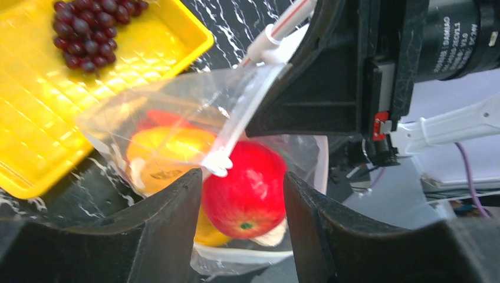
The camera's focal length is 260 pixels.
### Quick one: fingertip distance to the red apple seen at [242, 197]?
approx. 3.2cm

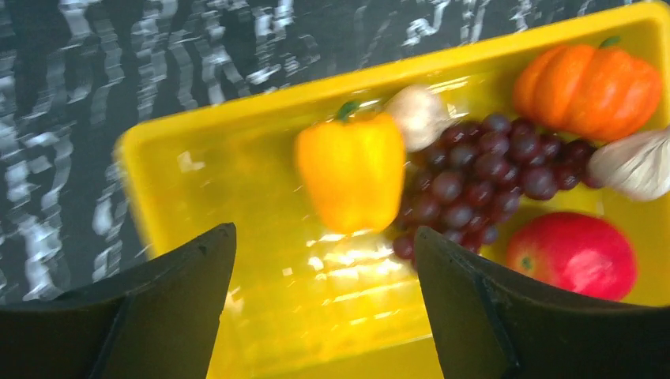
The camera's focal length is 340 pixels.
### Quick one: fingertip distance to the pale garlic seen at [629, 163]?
approx. 21.3cm

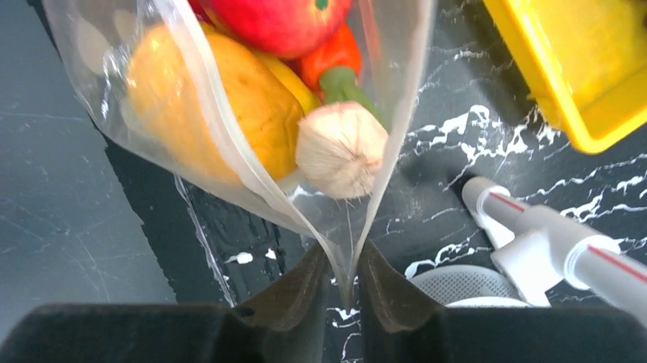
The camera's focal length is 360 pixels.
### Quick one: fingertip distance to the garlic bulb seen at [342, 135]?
approx. 4.7cm

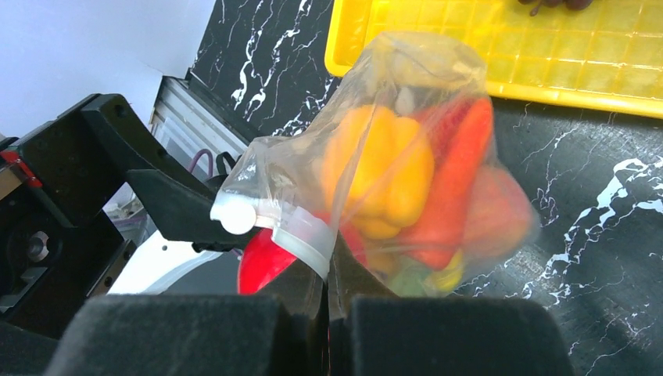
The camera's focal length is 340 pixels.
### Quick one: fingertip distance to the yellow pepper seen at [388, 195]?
approx. 3.9cm

